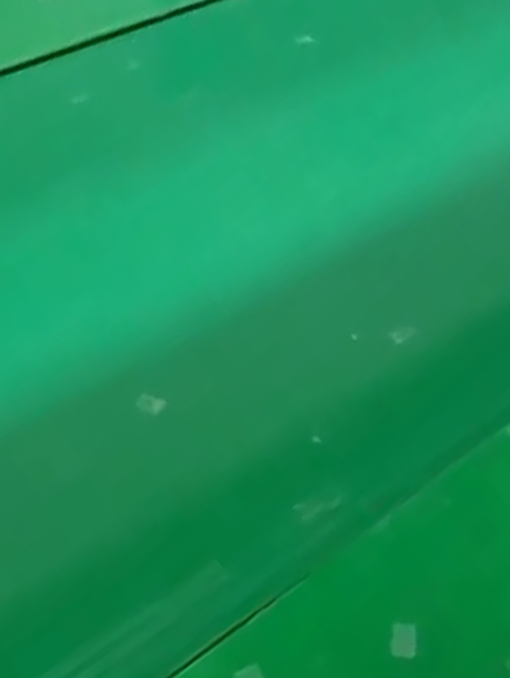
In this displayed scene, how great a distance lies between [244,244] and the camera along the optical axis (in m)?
0.64

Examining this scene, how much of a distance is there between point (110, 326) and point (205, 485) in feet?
0.41

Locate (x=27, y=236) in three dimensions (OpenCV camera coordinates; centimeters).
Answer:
(-14.4, -6.6, 63.0)

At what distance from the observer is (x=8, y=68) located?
60.2 cm

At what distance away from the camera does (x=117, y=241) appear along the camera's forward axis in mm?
638

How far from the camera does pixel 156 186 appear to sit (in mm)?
630

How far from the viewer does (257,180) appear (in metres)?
0.63

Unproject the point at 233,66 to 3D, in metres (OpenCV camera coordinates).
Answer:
(-0.014, -0.182, 0.642)

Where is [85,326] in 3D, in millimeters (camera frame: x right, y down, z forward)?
(-110, -9, 646)

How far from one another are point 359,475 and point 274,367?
0.09 metres

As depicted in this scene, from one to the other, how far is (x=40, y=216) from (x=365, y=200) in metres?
0.21

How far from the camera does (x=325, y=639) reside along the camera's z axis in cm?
34.5

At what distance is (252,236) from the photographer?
63.8 cm

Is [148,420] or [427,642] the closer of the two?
[427,642]

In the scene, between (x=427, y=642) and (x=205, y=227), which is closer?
(x=427, y=642)

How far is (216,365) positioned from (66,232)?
0.428ft

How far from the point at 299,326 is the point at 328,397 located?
0.05 metres

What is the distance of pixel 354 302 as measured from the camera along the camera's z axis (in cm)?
63.8

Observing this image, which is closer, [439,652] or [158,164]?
[439,652]

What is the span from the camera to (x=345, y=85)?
0.64 meters

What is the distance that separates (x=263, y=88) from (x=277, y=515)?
0.29 meters
